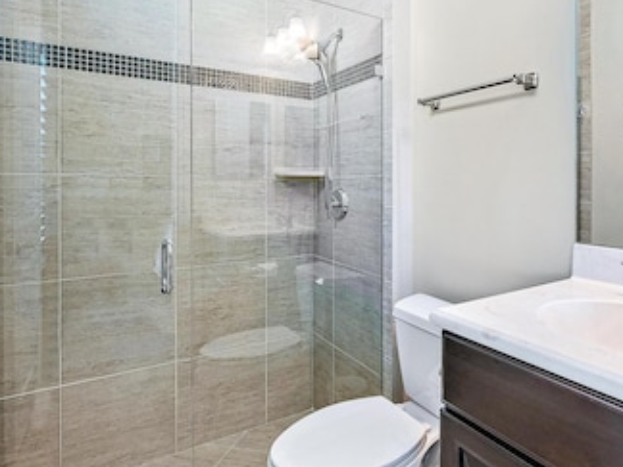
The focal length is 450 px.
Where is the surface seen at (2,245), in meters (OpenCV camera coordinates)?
(-1.04, 0.02, 1.74)

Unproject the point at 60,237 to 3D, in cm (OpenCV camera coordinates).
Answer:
(-90, -1, 183)

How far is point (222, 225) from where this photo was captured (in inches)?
79.6

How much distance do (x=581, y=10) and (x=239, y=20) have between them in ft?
4.47

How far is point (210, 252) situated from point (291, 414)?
0.85 m

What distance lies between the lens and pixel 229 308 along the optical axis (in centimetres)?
209

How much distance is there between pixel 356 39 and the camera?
1868mm

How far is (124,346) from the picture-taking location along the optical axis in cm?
195

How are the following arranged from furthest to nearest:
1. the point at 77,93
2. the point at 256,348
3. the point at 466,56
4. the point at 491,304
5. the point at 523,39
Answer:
1. the point at 256,348
2. the point at 77,93
3. the point at 466,56
4. the point at 523,39
5. the point at 491,304

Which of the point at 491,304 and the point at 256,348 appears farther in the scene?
the point at 256,348

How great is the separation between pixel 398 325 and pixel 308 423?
413 millimetres

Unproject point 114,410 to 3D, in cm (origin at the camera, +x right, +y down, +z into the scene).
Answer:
(-74, 67, 197)

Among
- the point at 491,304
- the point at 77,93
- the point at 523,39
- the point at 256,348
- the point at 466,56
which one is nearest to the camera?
the point at 491,304

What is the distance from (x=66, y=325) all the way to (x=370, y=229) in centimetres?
122

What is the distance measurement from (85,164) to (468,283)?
1484mm

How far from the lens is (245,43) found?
1.92 meters

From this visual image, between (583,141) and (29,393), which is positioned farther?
(29,393)

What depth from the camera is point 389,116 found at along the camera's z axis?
1775 mm

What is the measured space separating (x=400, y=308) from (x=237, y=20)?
138 centimetres

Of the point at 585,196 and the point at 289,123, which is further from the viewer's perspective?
the point at 289,123

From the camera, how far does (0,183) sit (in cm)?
169

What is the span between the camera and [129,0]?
1767 mm

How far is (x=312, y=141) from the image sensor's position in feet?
6.82
